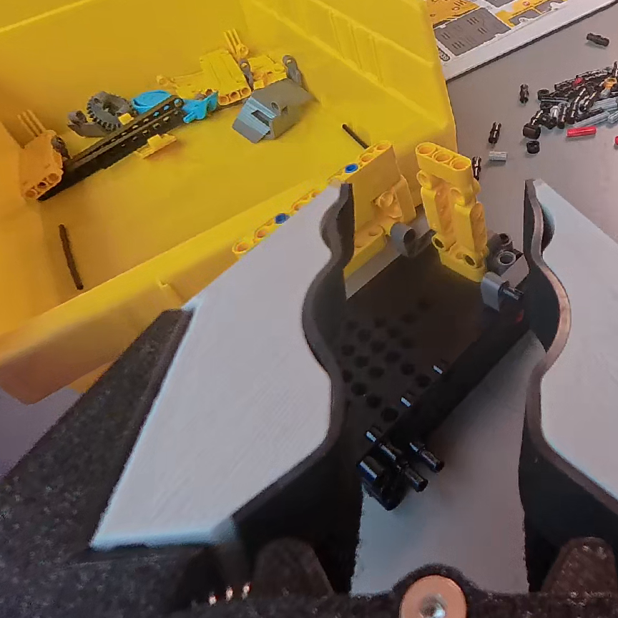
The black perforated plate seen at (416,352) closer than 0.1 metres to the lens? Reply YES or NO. NO
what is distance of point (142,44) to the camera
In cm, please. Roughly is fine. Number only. 45
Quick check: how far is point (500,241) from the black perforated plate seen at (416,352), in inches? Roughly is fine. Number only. 2
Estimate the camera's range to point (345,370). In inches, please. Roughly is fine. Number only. 8
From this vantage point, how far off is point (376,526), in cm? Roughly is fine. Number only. 20
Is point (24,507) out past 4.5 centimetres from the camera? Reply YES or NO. YES
